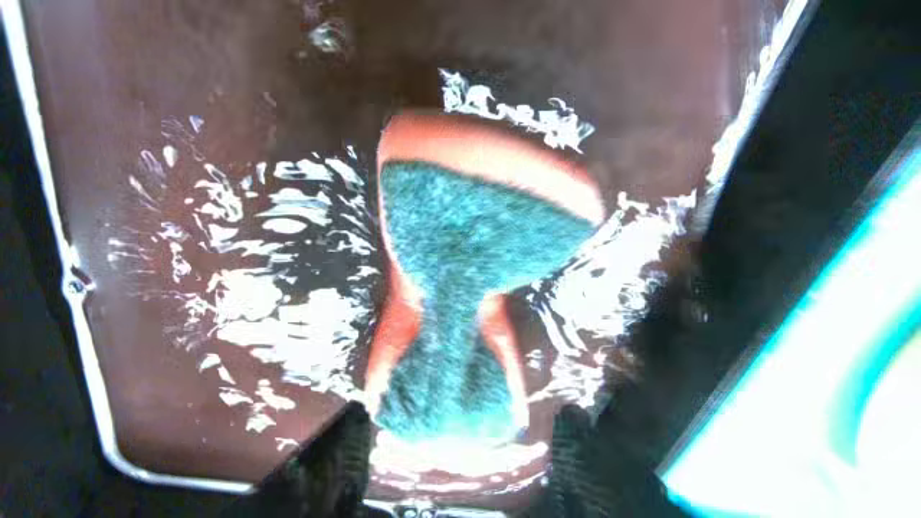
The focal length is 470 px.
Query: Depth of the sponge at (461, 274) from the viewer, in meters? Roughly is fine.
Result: 0.10 m.
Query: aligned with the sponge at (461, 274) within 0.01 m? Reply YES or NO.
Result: NO.
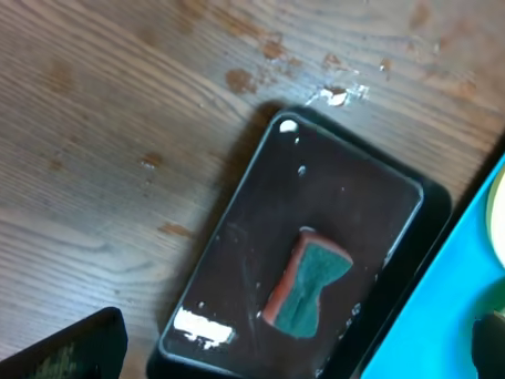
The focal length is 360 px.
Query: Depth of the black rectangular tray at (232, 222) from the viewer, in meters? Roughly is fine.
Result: 0.32 m.
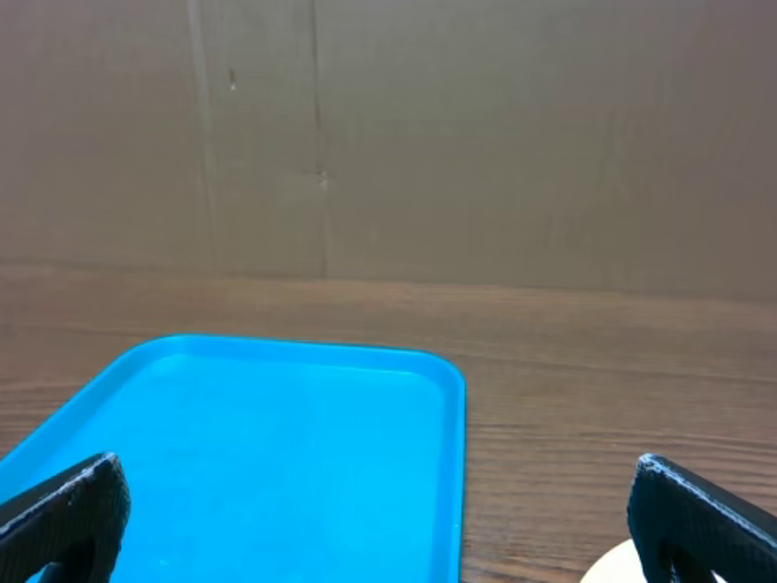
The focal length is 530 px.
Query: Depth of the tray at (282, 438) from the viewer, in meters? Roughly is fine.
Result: 0.38 m.
